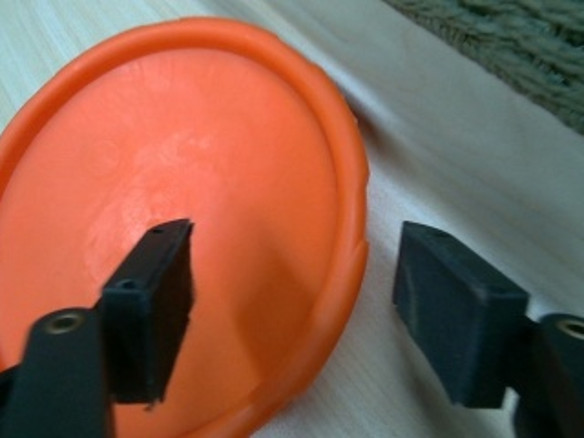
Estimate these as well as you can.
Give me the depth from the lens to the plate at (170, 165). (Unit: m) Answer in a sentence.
In this image, the depth of the plate at (170, 165) is roughly 0.139 m.
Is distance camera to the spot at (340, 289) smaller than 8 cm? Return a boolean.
false
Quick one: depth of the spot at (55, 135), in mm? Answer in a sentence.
The estimated depth of the spot at (55, 135) from the camera is 147 mm.
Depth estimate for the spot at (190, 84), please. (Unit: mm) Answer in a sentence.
In camera coordinates, the spot at (190, 84) has a depth of 142 mm.
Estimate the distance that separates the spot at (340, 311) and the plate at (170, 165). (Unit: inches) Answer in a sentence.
The straight-line distance between the spot at (340, 311) and the plate at (170, 165) is 3.1 in.
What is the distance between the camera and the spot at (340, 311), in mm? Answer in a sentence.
The estimated depth of the spot at (340, 311) from the camera is 104 mm.
